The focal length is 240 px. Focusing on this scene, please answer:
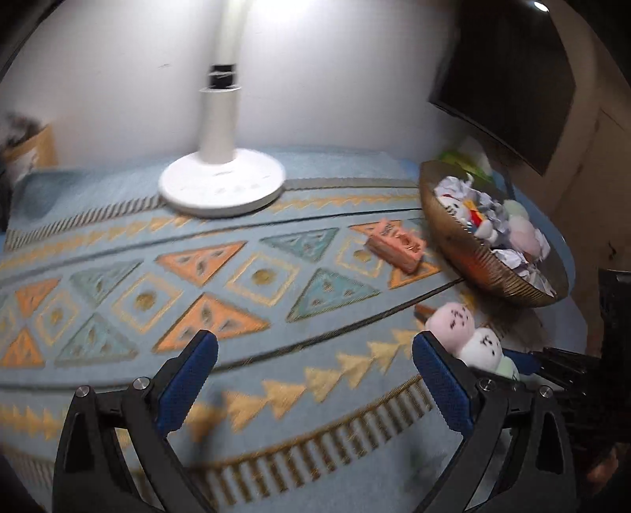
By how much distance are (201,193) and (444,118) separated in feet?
1.764

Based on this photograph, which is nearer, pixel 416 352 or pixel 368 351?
pixel 416 352

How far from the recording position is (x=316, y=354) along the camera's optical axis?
0.511 ft

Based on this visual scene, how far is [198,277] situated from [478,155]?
2.079 feet

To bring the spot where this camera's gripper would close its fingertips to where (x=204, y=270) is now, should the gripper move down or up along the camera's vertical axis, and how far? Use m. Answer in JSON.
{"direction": "up", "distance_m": 0.029}

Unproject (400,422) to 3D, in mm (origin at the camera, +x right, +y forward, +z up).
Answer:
(59, 129, -106)

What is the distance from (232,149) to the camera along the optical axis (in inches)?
10.79

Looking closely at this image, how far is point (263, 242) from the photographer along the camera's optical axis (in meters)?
0.217

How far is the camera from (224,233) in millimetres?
215

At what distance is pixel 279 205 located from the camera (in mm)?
262

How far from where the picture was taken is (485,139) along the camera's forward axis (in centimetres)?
51.5

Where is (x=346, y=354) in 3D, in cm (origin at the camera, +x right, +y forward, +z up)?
(2.4, 15.9, -6.3)

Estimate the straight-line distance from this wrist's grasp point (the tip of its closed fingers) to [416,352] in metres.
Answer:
0.057

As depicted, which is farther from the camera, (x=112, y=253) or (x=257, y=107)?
(x=257, y=107)

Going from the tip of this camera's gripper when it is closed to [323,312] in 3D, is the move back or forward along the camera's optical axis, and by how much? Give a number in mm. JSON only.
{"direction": "forward", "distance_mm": 49}

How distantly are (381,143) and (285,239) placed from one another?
1.125ft

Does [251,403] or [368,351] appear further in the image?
[368,351]

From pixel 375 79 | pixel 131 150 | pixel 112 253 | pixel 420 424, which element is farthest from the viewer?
pixel 375 79

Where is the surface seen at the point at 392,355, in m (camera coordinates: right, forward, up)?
(0.060, 0.165, -0.068)

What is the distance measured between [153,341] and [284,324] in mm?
95

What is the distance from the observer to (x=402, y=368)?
15.8 centimetres

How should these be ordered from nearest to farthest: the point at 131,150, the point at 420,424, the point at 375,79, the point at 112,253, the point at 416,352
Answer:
1. the point at 416,352
2. the point at 420,424
3. the point at 112,253
4. the point at 131,150
5. the point at 375,79

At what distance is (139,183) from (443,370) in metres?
0.354

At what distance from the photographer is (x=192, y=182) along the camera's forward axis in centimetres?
23.7

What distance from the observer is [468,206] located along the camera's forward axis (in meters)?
0.239

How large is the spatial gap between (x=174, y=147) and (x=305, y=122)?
0.209 metres

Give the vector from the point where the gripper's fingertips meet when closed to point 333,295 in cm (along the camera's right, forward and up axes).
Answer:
(1.7, 6.3, 0.9)
